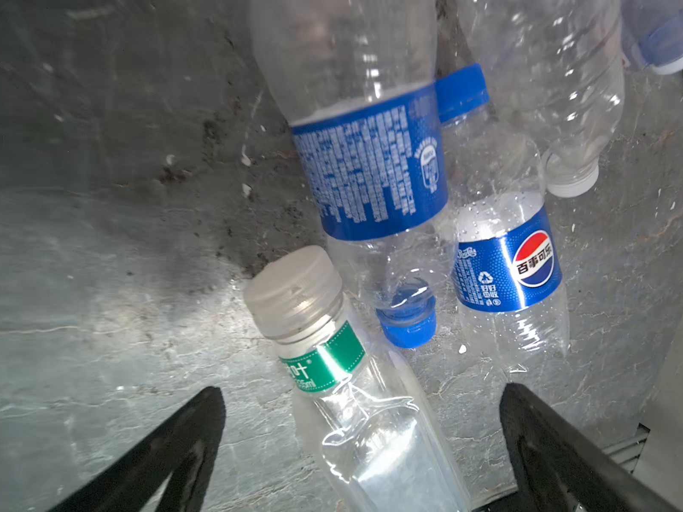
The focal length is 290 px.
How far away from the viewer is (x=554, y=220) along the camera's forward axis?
223mm

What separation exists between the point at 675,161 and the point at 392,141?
400 mm

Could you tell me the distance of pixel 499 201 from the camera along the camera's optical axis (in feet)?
0.41

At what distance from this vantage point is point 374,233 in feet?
0.34

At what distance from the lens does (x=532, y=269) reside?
5.29 inches

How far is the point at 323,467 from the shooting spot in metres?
0.13

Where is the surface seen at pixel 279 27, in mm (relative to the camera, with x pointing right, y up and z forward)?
(-18, 62, 82)

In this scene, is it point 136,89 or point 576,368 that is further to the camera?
point 576,368

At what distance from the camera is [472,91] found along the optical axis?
12.5 cm

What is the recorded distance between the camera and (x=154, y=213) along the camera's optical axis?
0.403 feet

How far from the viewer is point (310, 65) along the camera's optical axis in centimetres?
8.2

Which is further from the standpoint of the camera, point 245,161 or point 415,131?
point 245,161

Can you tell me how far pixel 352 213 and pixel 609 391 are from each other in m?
0.47

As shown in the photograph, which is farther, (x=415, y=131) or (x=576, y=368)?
(x=576, y=368)

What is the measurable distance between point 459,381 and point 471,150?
0.18 metres

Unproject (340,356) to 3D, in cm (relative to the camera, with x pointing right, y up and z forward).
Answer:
(0.0, -4.0, 12.4)

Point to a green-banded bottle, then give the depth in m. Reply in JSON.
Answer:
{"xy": [322, 354], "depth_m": 0.121}

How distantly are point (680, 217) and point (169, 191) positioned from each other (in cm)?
52.3
